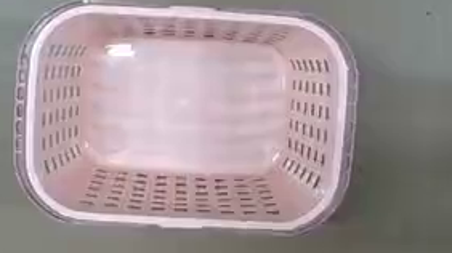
Operator: How wide should I open the fingers to get around the pink basket at 181,117?
Options: 19.9 cm | 13.6 cm | 9.2 cm
Robot: 19.9 cm
Operator: Give me the longest visible dimension of the pink basket at 181,117.
Options: 30.2 cm | 107.9 cm | 57.1 cm
Robot: 30.2 cm
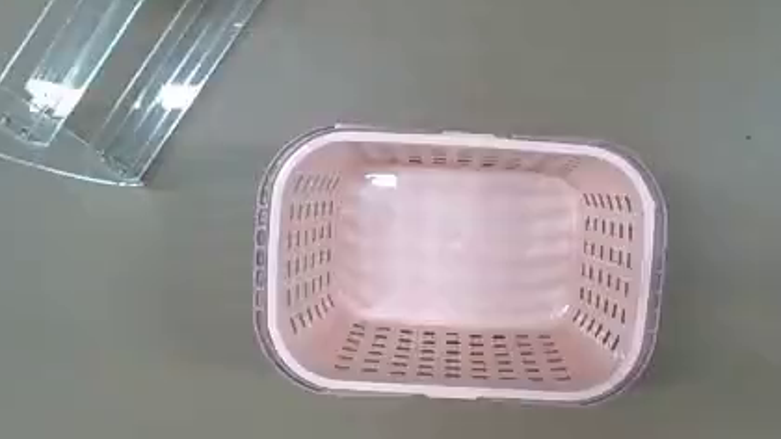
Operator: How wide should I open the fingers to get around the empty pink basket at 462,385?
Options: 19.8 cm | 2.3 cm | 9.7 cm | 4.7 cm
Robot: 19.8 cm
Operator: Give me the longest visible dimension of the empty pink basket at 462,385.
Options: 30.0 cm | 43.5 cm
Robot: 30.0 cm
